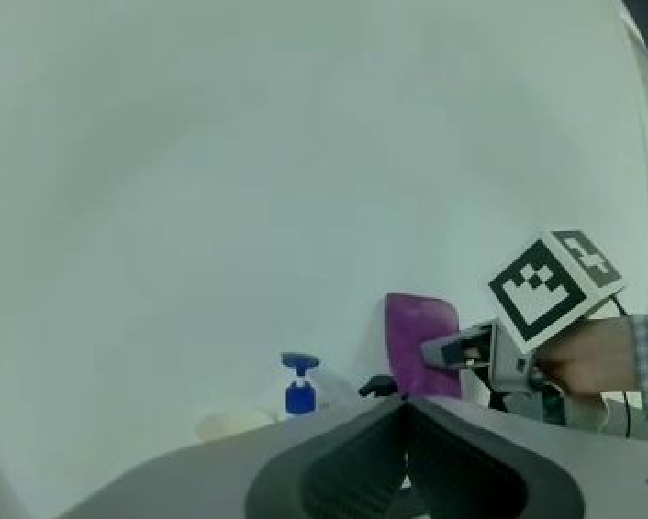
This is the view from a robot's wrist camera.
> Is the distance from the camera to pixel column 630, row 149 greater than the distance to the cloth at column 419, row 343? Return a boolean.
true
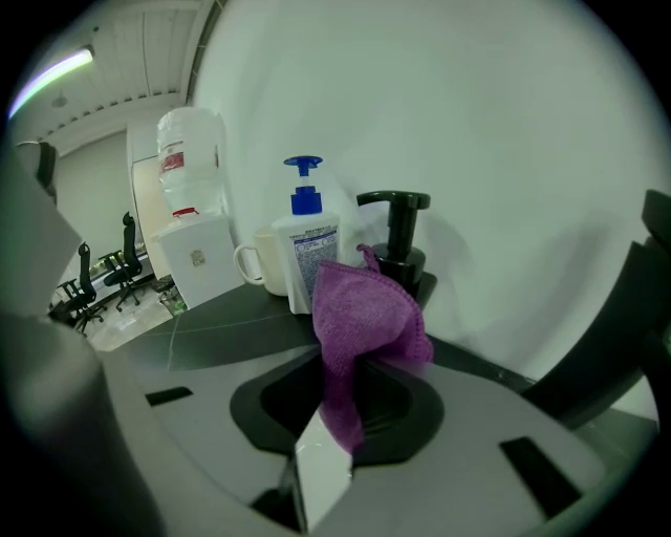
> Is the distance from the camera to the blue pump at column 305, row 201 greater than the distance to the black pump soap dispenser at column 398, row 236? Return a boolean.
true
